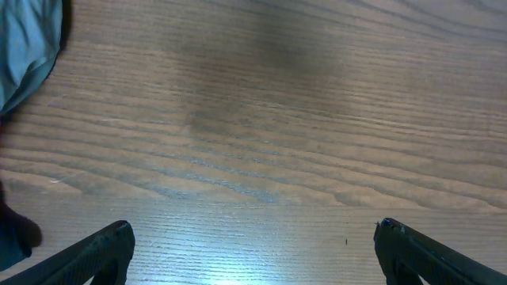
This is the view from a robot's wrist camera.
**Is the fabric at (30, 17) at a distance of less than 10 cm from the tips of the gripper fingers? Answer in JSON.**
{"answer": false}

